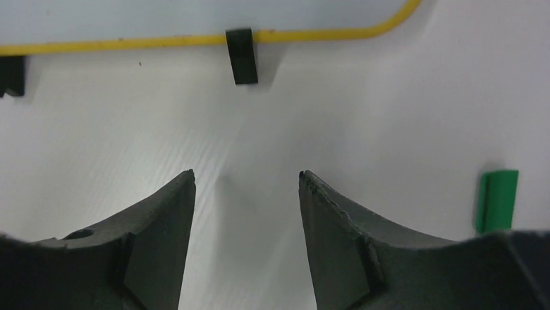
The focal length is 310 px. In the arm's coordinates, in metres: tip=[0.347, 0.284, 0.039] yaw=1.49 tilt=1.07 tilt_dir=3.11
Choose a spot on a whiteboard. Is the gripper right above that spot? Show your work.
Whiteboard: at (19, 8)
Spot straight below the gripper: (250, 179)
Offset right in the image ≈ -0.113 m
Offset up in the image ≈ 0.083 m
Image right, in the arm's axes = (cos(yaw), sin(yaw)) = (cos(1.49), sin(1.49)) = (0.081, 0.997)
Image up, in the arm's axes = (-sin(yaw), cos(yaw)) = (-0.997, 0.081)
Move = offset right · image right + offset up · image up = -0.113 · (0.081, 0.997) + 0.083 · (-0.997, 0.081) = (-0.092, -0.106) m
New position = tip + move = (0.347, 0.284) + (-0.092, -0.106) = (0.255, 0.178) m
Distance to move = √((-0.092)² + (-0.106)²) = 0.140 m
Lined up (within 0.02 m)? 0.140 ≥ 0.02, so no
